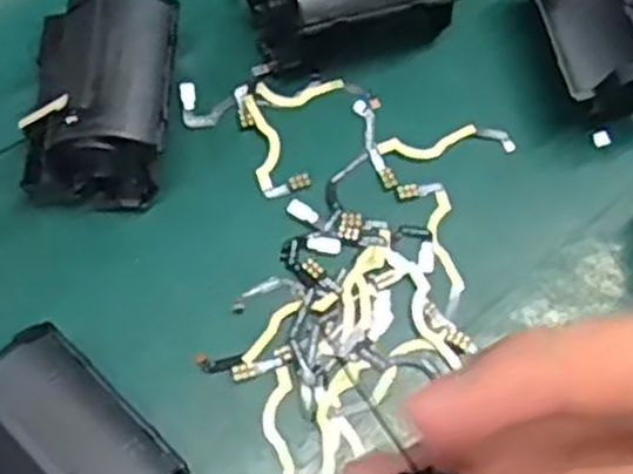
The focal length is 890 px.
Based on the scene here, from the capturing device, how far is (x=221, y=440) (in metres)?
0.29

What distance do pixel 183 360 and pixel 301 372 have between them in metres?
0.04

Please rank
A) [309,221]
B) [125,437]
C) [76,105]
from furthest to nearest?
1. [309,221]
2. [76,105]
3. [125,437]

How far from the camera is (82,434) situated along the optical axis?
25.0 cm

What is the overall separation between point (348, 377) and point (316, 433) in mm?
21

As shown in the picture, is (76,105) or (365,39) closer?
(76,105)

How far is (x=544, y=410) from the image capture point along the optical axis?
15.2cm

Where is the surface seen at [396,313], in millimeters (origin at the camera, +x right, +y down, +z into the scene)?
(27, 26, 306)

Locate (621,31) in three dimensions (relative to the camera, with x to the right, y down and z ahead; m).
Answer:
(0.118, -0.080, 0.347)

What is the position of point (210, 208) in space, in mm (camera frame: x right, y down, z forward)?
(-38, -10, 318)

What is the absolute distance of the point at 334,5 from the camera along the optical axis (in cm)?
30.8

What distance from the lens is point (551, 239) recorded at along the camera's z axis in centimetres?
32.7

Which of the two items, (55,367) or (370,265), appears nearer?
(55,367)

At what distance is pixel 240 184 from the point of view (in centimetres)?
32.2

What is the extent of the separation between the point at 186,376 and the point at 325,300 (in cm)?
5.3

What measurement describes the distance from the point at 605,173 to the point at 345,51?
0.358 feet

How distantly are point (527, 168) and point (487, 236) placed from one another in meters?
0.03

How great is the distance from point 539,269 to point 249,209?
0.11 metres

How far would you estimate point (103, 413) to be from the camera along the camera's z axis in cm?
25.5

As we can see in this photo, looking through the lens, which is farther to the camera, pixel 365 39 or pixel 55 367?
pixel 365 39

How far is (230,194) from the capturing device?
0.32 metres

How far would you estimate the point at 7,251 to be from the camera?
1.010 ft

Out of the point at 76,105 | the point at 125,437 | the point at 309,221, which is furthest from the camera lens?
the point at 309,221
